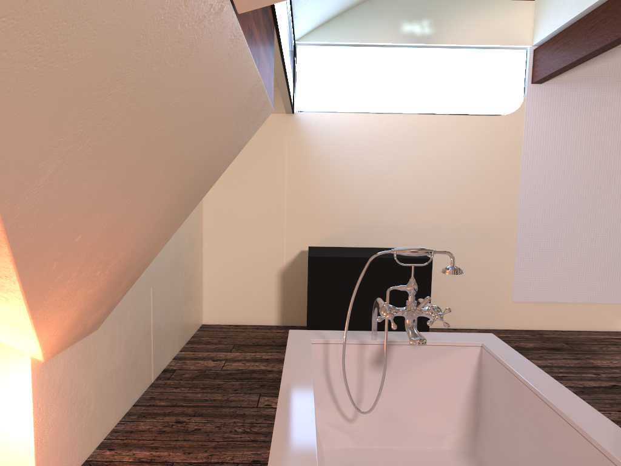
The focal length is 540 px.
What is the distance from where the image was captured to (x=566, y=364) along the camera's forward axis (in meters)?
3.92

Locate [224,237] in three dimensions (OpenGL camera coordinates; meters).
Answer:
(-0.77, 0.15, -4.84)

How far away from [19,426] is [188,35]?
1591mm

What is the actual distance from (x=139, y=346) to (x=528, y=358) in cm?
282

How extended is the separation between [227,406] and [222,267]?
2007 mm

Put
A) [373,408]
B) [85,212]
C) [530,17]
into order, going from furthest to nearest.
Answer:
[530,17] → [373,408] → [85,212]

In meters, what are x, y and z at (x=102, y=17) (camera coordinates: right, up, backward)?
(-0.28, 0.32, -0.73)

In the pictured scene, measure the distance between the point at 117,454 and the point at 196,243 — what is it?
93.5 inches

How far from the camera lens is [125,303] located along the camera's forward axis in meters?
2.84

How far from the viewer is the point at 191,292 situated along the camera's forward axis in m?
4.46

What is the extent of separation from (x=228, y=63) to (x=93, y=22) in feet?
2.13

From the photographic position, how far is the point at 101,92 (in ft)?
2.86

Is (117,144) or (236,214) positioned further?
(236,214)

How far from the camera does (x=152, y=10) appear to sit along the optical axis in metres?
0.83

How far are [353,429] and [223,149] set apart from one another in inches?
44.8

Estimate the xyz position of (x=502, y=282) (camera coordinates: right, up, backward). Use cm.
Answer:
(175, -25, -490)

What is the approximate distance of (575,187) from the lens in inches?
189

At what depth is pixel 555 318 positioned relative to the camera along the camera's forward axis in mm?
4943

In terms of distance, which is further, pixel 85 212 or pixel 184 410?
pixel 184 410

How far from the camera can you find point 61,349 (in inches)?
82.1

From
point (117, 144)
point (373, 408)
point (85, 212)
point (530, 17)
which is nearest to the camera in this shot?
point (117, 144)

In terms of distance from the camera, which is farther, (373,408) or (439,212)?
(439,212)

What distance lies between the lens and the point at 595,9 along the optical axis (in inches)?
145
